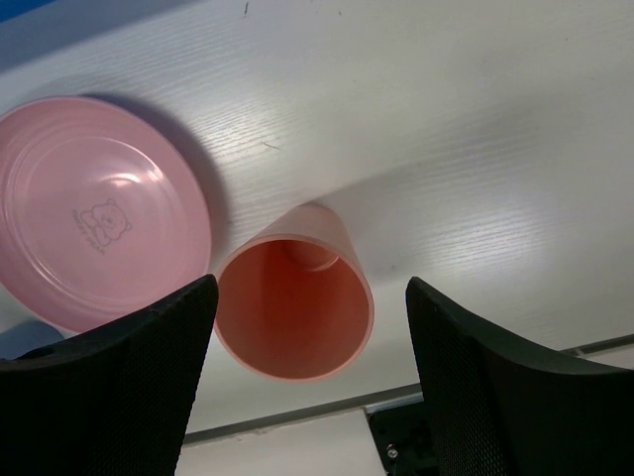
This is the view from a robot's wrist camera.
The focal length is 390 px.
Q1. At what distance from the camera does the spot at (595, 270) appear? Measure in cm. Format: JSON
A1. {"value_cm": 32.1}

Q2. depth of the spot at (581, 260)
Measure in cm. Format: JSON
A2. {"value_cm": 31.8}

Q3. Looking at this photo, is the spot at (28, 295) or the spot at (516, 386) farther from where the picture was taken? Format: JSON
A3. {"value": "spot at (28, 295)"}

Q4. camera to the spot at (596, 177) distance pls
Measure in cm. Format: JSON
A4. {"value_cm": 29.8}

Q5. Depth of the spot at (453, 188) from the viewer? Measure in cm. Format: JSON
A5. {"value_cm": 30.6}

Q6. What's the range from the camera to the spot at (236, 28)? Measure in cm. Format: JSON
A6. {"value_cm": 28.0}

